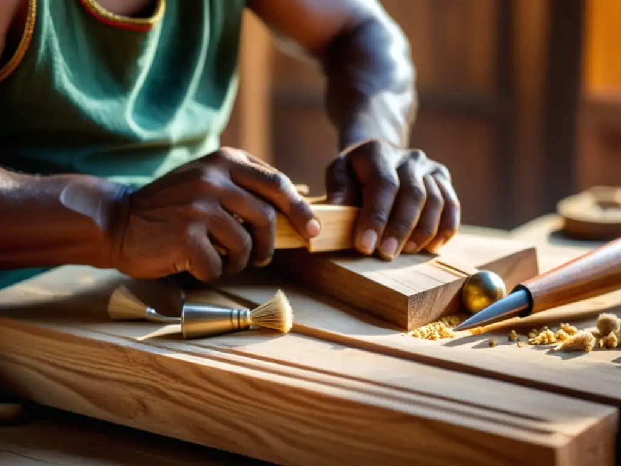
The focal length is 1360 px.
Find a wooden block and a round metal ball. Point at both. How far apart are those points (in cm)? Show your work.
Wooden block: pixel (409, 276), depth ≈ 98.2 cm
Round metal ball: pixel (483, 290), depth ≈ 97.0 cm
Difference in the image plane ≈ 5.2 cm
Depth difference = 98.2 − 97.0 = 1.2 cm
Straight-line distance = √(difference in the image plane² + depth difference²) = √(5.2² + 1.2²) = 5.3 cm
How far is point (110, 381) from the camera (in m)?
0.93
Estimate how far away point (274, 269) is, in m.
1.06
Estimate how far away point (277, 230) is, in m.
1.01
